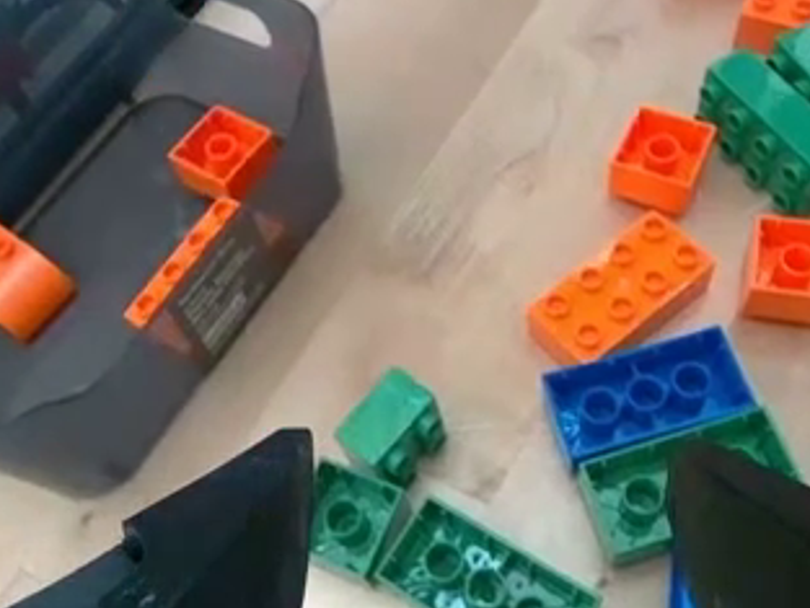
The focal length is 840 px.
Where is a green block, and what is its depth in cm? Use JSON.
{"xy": [392, 433], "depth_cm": 28.3}
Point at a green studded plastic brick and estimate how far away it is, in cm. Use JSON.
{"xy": [511, 606], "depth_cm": 26.7}
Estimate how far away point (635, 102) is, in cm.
37.1
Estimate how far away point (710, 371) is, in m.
0.30
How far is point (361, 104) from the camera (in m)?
0.39
